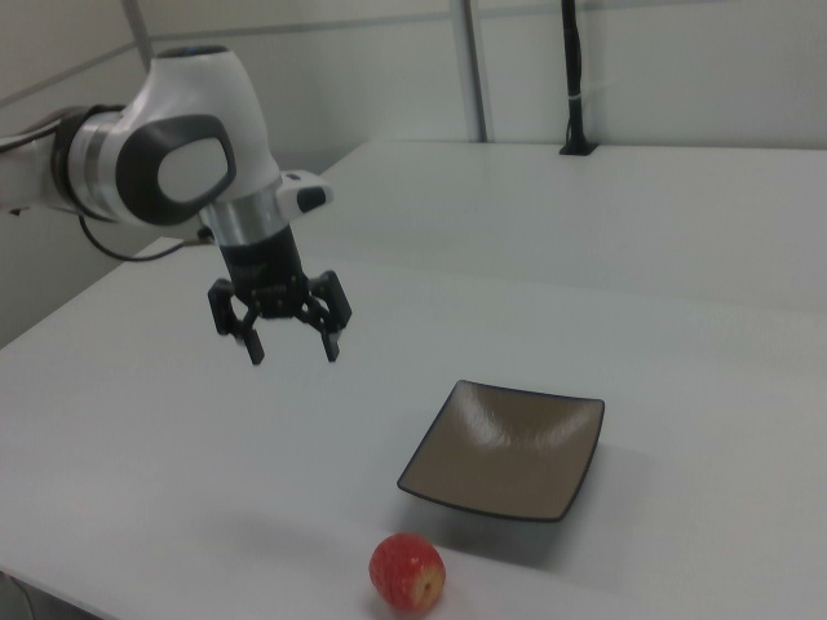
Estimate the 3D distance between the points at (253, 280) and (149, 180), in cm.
17.6
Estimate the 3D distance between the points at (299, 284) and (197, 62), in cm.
24.4
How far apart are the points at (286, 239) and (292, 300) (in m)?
0.070
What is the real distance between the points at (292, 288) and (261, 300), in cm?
3.8
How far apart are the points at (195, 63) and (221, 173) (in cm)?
9.5
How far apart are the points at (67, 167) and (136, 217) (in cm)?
8.3
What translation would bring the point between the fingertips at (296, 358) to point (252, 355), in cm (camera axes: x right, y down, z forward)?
-4.9, -0.3, -0.4
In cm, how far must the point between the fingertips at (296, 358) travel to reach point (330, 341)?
5.6
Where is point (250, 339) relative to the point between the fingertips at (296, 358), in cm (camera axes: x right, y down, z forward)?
-5.0, -2.2, -1.4
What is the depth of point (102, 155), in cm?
64.9
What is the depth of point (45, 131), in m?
0.702
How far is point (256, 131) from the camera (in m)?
0.729
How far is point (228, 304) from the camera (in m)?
0.857
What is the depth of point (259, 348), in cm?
89.5
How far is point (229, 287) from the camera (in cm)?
84.8
